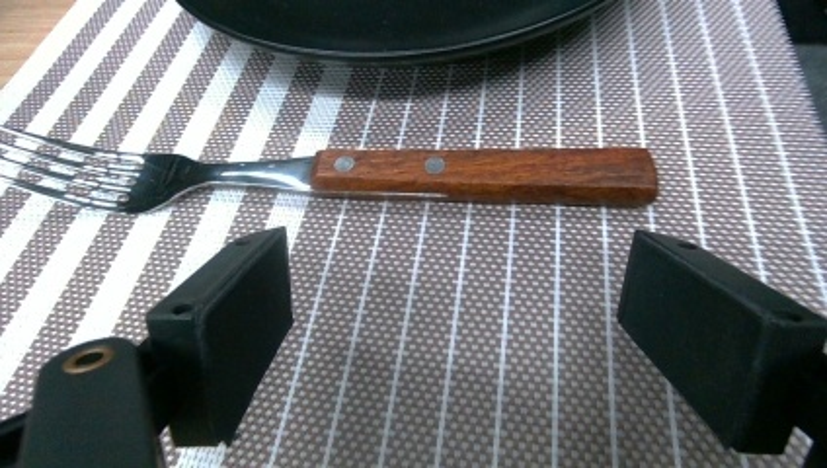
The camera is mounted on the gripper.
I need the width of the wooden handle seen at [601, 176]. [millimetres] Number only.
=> 15
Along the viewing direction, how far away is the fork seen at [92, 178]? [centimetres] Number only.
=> 14.9
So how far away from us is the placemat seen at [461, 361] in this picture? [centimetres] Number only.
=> 10.5
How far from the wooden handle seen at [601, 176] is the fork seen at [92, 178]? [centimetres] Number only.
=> 16.9
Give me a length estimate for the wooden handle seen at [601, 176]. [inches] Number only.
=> 3.9
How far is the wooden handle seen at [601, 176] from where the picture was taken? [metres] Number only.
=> 0.118
